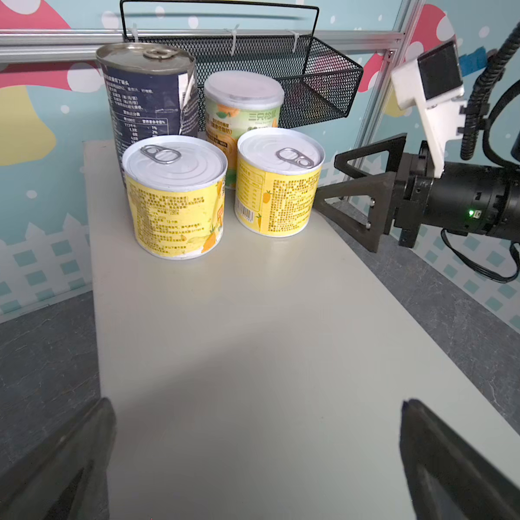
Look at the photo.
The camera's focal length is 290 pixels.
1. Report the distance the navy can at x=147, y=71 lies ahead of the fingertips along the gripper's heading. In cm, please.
approximately 18.0 centimetres
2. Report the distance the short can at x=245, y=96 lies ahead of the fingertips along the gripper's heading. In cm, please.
approximately 22.1 centimetres
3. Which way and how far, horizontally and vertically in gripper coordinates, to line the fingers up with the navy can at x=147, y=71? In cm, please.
left by 7.5 centimetres / up by 10.2 centimetres
